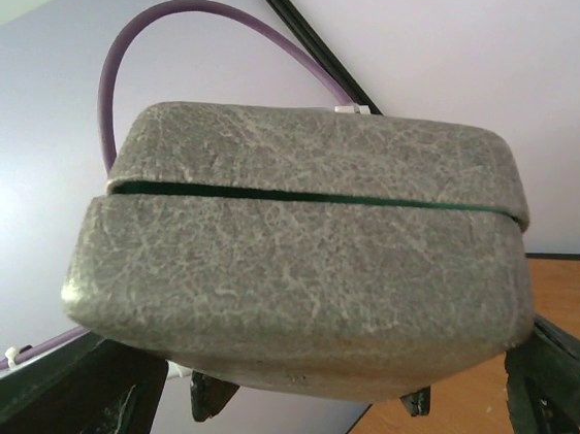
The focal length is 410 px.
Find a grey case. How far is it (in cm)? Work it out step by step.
Pixel: (290, 251)
Endpoints: (81, 232), (527, 273)
Size in pixels = sqrt((527 - 81)^2 + (273 - 232)^2) = 448 px
True size: about 6.7 cm
Depth = focal length * true size / size in pixels = 410 * 6.7 / 448 = 6.1 cm
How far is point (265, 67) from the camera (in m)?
0.809
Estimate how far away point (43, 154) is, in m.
0.663
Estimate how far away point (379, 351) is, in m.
0.058
